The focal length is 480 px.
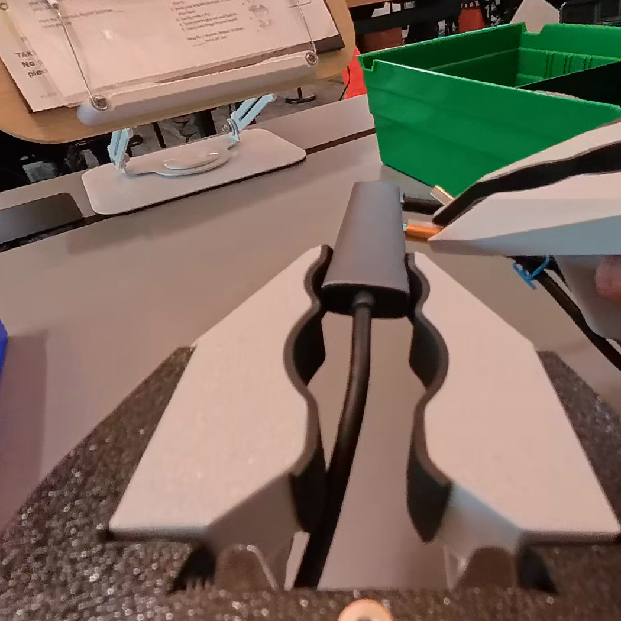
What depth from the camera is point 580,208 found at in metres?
0.12

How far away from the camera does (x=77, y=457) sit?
7.9 cm

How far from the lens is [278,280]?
0.12 metres

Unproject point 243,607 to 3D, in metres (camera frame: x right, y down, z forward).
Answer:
(-0.007, 0.032, 0.054)

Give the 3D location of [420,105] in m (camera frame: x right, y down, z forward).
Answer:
(0.093, -0.169, 0.378)

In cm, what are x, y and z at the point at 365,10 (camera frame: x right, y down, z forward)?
(24.6, -124.8, 194.0)

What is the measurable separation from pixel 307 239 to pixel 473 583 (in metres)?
0.34

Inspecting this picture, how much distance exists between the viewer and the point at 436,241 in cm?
15.8

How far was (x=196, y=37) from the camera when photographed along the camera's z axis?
16.39 inches

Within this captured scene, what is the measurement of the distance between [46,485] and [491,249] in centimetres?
12.8

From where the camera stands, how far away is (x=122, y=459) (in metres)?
0.08

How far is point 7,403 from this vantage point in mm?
283

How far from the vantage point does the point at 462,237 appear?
151mm

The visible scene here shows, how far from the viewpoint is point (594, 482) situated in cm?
6.5
